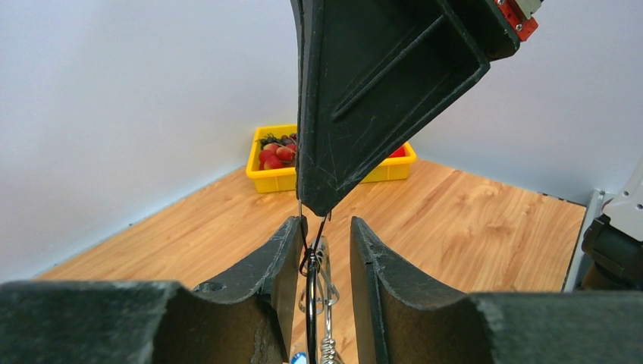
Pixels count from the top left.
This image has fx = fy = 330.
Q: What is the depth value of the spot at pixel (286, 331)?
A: 10.1 centimeters
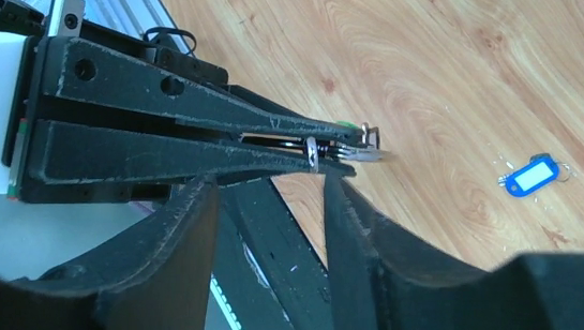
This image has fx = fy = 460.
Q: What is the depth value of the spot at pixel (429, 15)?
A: 47.8 centimeters
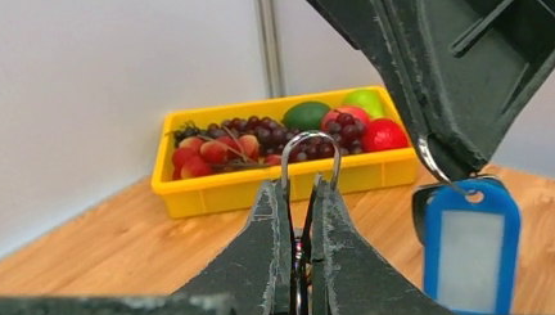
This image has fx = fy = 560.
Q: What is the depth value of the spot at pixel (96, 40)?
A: 80.5 centimeters
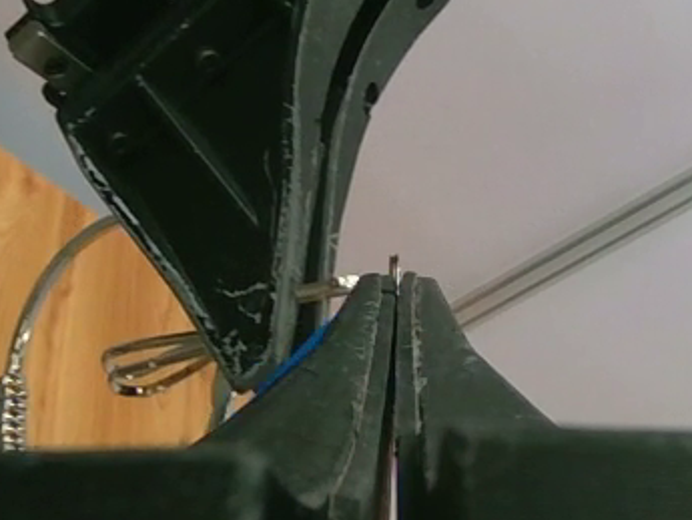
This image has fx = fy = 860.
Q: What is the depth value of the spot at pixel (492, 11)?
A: 77.8 centimeters
